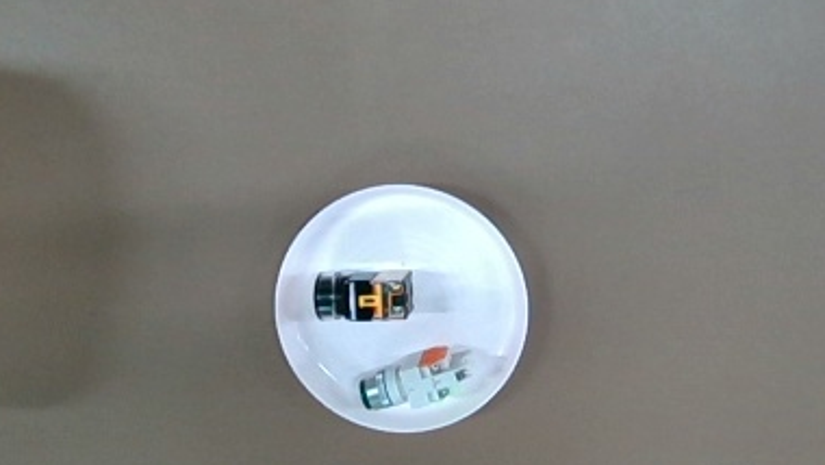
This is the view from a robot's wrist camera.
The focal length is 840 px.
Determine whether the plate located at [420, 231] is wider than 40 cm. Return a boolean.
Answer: False
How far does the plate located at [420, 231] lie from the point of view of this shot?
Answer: 61.7 cm
